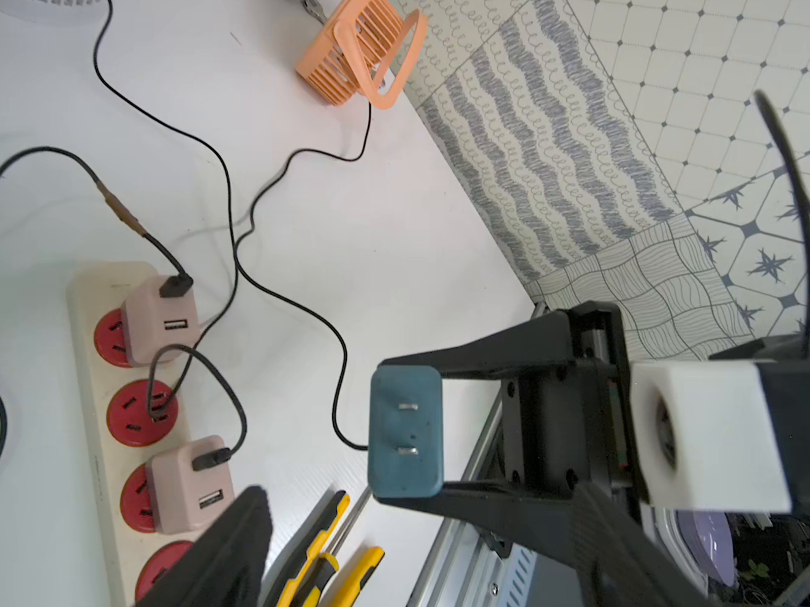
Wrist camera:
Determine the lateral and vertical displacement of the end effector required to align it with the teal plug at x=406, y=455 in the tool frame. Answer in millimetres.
6 millimetres to the left / 34 millimetres down
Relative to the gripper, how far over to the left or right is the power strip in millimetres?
195 millimetres to the left
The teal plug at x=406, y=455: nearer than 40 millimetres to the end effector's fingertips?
no
